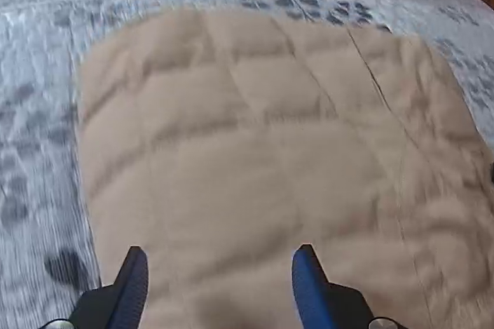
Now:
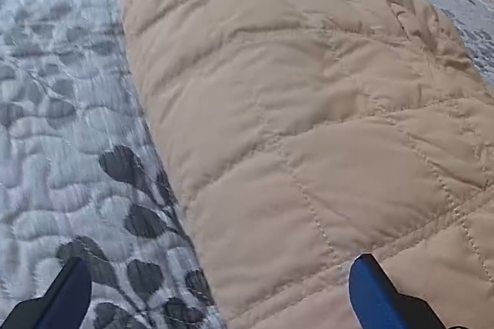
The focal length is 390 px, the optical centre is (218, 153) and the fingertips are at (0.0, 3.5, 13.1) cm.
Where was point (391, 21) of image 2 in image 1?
[365, 86]
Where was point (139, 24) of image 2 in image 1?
[84, 113]
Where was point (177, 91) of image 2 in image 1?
[107, 199]
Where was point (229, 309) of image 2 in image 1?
out of view
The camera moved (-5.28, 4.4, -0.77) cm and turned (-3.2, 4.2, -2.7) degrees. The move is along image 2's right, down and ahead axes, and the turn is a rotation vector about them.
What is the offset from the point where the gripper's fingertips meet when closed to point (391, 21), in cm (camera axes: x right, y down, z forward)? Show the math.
Match in image 1: (365, 86)
Lens distortion: too large to triangulate
Estimated depth ≈ 23.4 cm
Right of the camera ≈ 11.7 cm
Down from the camera ≈ -8.9 cm
From the fingertips = (right, down, depth) − fingertips = (11.7, -8.9, 23.4) − (0.0, 3.5, 13.1) = (11.7, -12.4, 10.3) cm
Would the fingertips close on that exact spot? no
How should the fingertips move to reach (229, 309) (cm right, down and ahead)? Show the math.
Match in image 1: out of view, so can't triangulate
Estimated depth ≈ 14.0 cm
Right of the camera ≈ 0.4 cm
Down from the camera ≈ 6.0 cm
From the fingertips = (right, down, depth) − fingertips = (0.4, 6.0, 14.0) − (0.0, 3.5, 13.1) = (0.4, 2.5, 0.9) cm
Would the fingertips close on that exact spot? no
